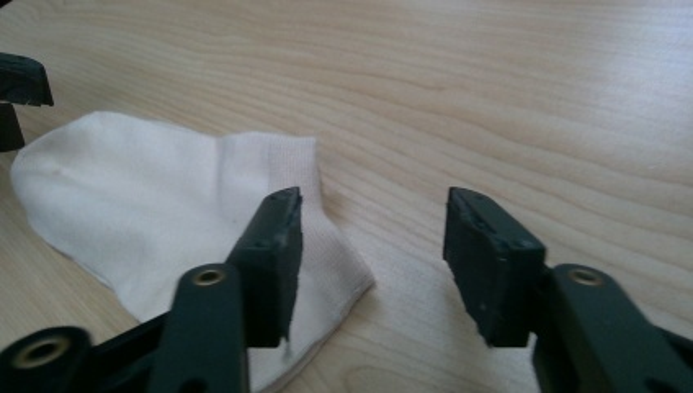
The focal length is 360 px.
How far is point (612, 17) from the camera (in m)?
0.17
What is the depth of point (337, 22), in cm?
22.3
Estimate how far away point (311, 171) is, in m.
0.13
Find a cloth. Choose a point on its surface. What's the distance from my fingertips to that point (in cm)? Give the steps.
Where the fingertips would meet: at (373, 217), depth ~ 11.2 cm
Cloth: at (141, 190), depth ~ 16.3 cm
Forward = object depth - fingertip depth = 16.3 - 11.2 = 5.1 cm
Right of the fingertips ~ -10.3 cm
Down from the fingertips ~ -0.9 cm
Straight-line distance = sqrt(forward**2 + right**2 + down**2) = sqrt(5.1**2 + (-10.3)**2 + (-0.9)**2) = 11.5 cm
